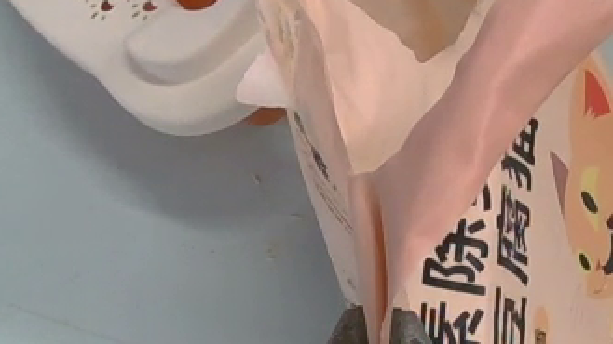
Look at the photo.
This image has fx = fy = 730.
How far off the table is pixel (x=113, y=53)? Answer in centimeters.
11

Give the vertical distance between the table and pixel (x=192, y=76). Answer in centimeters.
12

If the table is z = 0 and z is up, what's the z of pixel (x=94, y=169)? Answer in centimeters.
0

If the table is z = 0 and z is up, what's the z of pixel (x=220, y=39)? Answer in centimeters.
13

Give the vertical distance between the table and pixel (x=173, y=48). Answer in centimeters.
13

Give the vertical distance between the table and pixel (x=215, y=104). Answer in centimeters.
11

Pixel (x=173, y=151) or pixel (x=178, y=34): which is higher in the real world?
pixel (x=178, y=34)

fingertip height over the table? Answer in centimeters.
26

